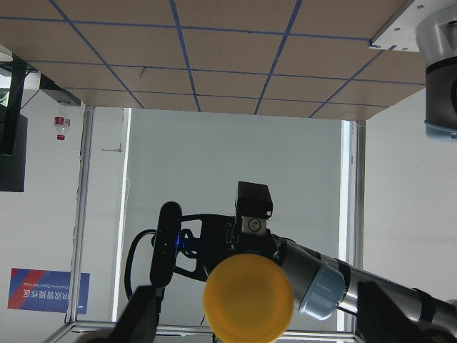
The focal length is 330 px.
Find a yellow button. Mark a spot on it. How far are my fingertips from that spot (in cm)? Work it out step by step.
Where the fingertips would meet: at (254, 291), depth ≈ 16.0 cm
Yellow button: at (248, 296), depth ≈ 21.5 cm
Forward = object depth - fingertip depth = 21.5 - 16.0 = 5.5 cm
Right of the fingertips ≈ 0.0 cm
Down from the fingertips ≈ 2.4 cm
Distance = √(forward² + right² + down²) = √(5.5² + 0.0² + 2.4²) = 6.0 cm
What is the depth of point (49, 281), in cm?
238.7
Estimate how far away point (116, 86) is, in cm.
115.8
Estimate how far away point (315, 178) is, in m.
2.450
